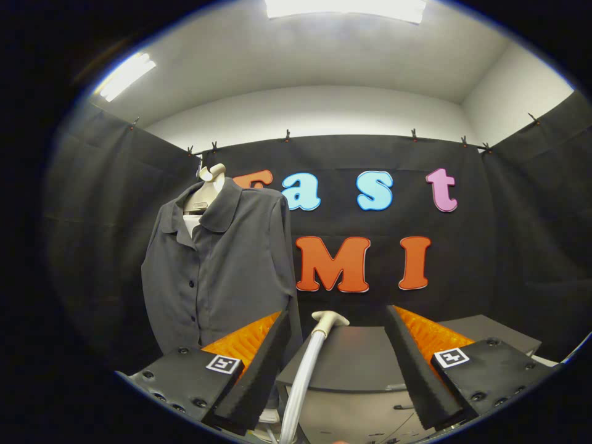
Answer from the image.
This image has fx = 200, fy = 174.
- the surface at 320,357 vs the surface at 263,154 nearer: The surface at 320,357.
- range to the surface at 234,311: 0.37 meters.
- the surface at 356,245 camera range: 1.02 meters.
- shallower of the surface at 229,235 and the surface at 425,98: The surface at 229,235.
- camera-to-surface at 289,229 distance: 0.46 meters.
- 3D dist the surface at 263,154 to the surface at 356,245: 0.97 meters.
